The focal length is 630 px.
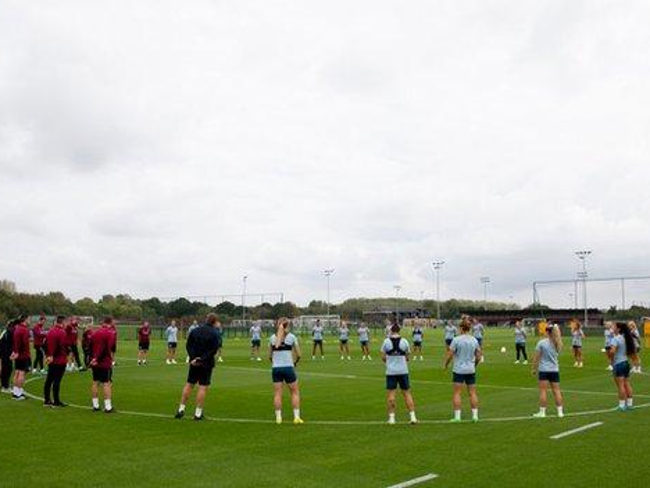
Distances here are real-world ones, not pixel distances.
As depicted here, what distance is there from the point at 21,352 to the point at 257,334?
674 inches

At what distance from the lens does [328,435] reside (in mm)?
11645

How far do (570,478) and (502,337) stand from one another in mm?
61417

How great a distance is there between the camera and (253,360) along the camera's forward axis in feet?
108

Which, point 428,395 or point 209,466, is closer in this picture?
point 209,466

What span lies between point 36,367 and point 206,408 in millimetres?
14394

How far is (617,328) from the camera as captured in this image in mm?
15725

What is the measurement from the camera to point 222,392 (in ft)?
61.4

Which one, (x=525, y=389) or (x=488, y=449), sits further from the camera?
(x=525, y=389)

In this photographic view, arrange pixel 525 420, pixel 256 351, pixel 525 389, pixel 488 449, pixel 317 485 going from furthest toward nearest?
pixel 256 351, pixel 525 389, pixel 525 420, pixel 488 449, pixel 317 485

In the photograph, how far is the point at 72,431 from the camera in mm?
12147

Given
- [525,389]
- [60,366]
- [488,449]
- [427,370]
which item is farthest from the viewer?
[427,370]

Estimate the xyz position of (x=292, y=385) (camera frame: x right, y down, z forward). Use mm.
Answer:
(-686, 3002, 13433)

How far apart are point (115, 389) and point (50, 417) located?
5.62 meters

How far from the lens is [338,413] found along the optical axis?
47.6ft

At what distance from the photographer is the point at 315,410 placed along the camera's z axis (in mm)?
14955

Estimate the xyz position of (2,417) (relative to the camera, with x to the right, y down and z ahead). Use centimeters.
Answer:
(-696, 375, 1393)

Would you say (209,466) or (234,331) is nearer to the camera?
(209,466)

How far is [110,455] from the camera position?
10.0m

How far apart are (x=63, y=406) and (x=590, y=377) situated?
17766 millimetres

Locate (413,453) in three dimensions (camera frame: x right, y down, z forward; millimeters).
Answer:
(1404, 3336, 10016)

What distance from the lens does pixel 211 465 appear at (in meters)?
9.35

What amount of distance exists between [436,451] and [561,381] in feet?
43.4
